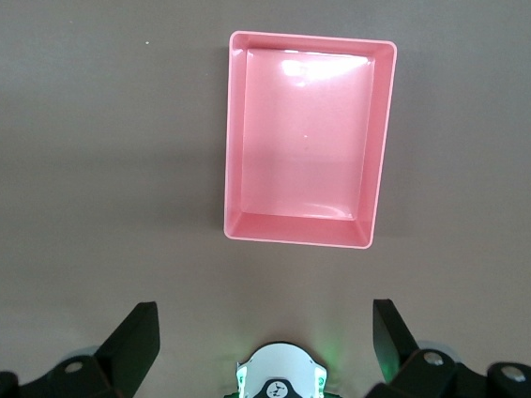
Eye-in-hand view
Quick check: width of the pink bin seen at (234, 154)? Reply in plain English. Roughly 25.2 cm.
